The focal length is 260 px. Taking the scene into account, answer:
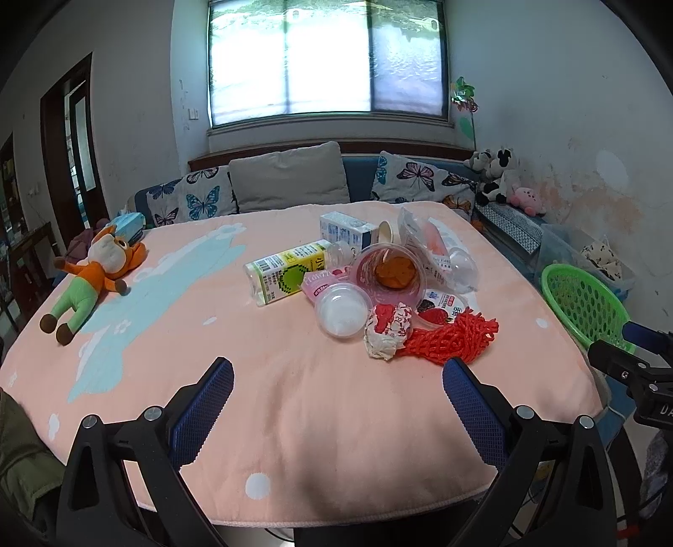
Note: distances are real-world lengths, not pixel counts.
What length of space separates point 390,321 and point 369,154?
5.078 ft

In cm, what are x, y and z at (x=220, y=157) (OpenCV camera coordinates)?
(-78.3, -87.3, 147.3)

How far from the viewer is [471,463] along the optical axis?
0.164 metres

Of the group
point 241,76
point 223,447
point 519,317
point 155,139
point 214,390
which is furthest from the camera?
point 241,76

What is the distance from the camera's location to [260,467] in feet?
0.565

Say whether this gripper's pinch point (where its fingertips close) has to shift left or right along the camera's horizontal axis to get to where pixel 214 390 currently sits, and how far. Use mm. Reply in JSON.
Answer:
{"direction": "left", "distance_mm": 48}

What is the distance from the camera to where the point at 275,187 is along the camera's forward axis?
121.9cm

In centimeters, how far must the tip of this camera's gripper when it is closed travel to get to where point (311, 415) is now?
12.3

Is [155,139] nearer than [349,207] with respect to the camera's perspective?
No

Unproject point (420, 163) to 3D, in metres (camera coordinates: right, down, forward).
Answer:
(0.460, -0.668, 1.243)

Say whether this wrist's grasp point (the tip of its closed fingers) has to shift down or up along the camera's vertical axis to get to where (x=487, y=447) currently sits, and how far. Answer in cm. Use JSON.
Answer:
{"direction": "down", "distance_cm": 1.9}

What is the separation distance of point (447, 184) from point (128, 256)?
1433 mm

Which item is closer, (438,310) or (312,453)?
(312,453)

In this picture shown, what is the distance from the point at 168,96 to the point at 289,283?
5.577 ft

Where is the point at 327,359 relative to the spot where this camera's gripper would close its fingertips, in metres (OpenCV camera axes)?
(-0.008, 0.045, 0.142)

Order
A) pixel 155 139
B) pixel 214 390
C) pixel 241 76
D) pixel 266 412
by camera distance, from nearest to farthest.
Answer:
pixel 214 390 → pixel 266 412 → pixel 155 139 → pixel 241 76

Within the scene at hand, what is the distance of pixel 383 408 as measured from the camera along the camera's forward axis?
0.221 metres

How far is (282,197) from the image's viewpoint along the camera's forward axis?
123.4 cm

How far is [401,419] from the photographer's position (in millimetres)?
210

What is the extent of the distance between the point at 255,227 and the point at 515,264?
112.0cm

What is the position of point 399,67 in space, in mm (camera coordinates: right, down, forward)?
(536, -1830, 1542)

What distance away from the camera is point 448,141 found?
72.43 inches

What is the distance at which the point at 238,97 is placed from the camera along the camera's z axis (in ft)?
5.321

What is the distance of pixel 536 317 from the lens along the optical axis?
304mm

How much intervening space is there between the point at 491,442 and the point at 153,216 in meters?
1.700

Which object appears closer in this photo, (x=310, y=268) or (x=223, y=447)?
(x=223, y=447)

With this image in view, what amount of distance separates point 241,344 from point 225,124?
85.60 inches
